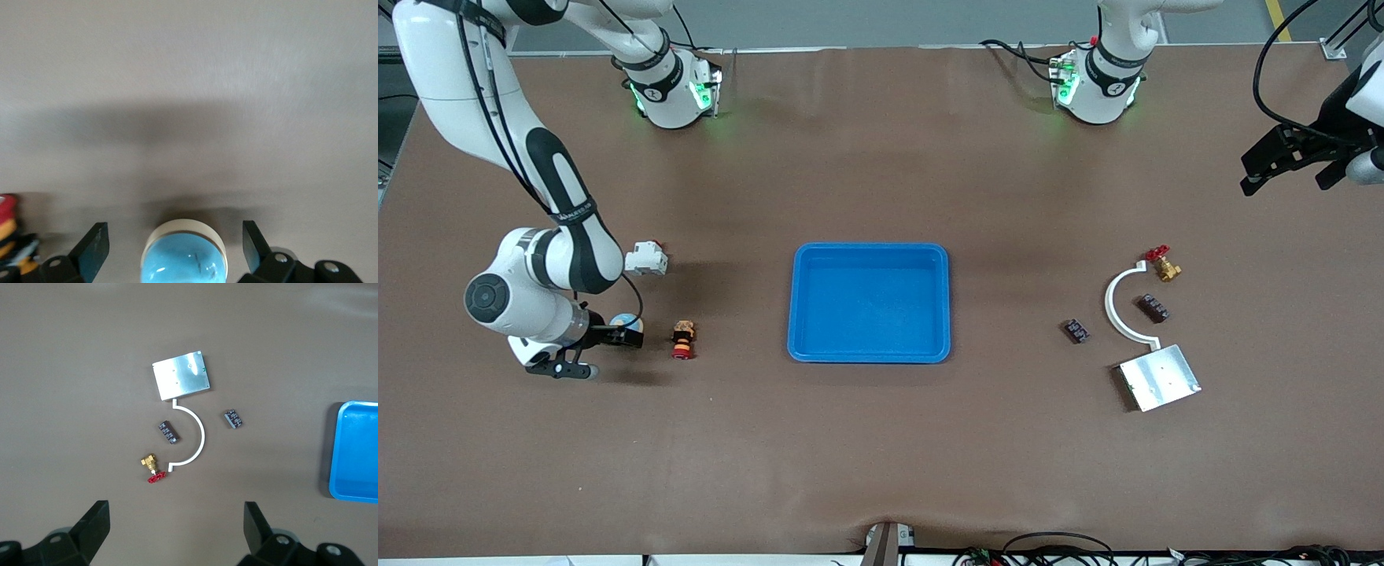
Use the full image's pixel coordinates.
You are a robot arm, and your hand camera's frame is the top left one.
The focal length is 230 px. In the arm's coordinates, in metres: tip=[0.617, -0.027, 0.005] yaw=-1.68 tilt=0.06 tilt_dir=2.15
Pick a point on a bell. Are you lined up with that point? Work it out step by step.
Bell: pixel (184, 259)
Where the gripper would land: (175, 225)
Error right in the image ≈ 0.007 m
Error up in the image ≈ -0.013 m
Image right, in the arm's axes = (cos(yaw), sin(yaw)) = (cos(-1.68), sin(-1.68)) = (-0.109, -0.994)
Image up, in the arm's axes = (-sin(yaw), cos(yaw)) = (0.994, -0.109)
Move = error right * image right + error up * image up = 0.007 * (-0.109, -0.994) + (-0.013) * (0.994, -0.109) = (-0.014, -0.006) m
New position = tip + move = (0.617, -0.027) + (-0.014, -0.006) = (0.603, -0.033) m
Length of the move = sqrt((-0.014)^2 + (-0.006)^2) = 0.015 m
Lined up (within 0.02 m)? 0.015 < 0.02, so yes
